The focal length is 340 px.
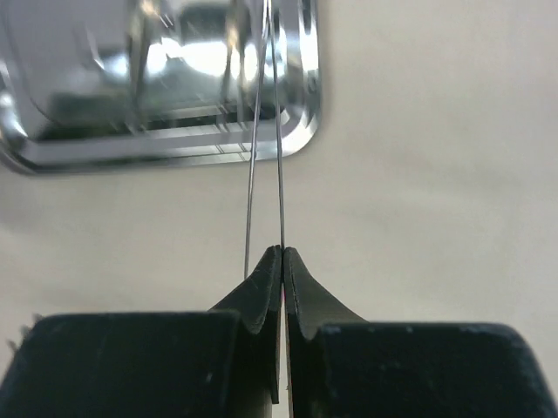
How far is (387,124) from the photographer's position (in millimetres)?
213

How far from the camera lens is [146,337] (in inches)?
1.29

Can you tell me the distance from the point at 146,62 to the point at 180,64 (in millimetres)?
23

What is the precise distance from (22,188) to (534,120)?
1.180 feet

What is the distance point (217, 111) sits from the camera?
222mm

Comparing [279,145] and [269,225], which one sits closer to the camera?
[279,145]

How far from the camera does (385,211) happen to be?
231mm

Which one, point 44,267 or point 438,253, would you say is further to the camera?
point 44,267

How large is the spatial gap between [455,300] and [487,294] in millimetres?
22

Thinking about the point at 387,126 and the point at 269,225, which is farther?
the point at 269,225

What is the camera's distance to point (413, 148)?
215 mm

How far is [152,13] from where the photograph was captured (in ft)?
0.684

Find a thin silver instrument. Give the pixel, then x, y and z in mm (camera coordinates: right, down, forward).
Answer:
(279,174), at (-4, -27, 230)

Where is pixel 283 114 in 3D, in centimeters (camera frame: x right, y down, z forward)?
(-0.1, -6.4, 21.8)

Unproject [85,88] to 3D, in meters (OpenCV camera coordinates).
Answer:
(-0.136, -0.085, 0.230)

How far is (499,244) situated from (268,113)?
0.578ft

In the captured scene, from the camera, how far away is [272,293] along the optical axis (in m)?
0.093

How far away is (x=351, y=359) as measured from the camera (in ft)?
0.103
